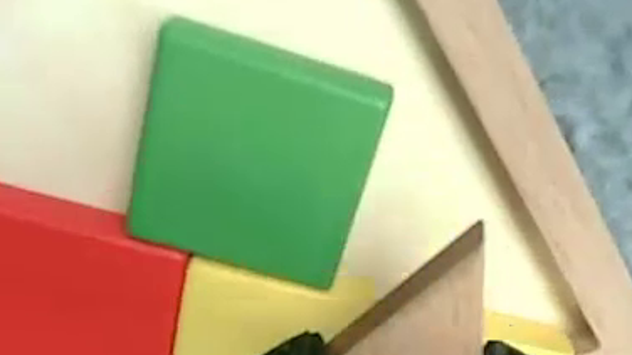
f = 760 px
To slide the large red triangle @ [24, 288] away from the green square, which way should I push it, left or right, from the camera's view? Left
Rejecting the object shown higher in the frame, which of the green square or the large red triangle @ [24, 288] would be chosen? The large red triangle
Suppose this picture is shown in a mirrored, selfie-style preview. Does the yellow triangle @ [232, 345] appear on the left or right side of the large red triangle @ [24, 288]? Left
